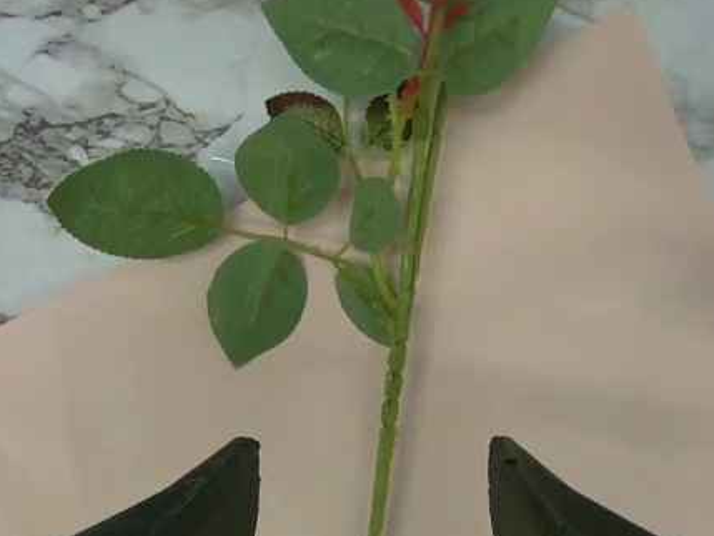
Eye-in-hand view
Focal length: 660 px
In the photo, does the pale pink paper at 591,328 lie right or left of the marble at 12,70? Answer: Right.
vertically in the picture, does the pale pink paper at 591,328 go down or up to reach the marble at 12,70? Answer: Up.
